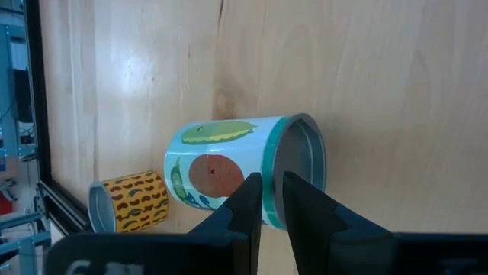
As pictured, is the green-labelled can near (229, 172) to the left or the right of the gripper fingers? left
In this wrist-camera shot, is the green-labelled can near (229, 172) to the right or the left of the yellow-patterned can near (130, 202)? right
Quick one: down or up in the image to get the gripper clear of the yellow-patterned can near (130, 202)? up
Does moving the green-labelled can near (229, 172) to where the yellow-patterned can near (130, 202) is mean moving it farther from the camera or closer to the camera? farther
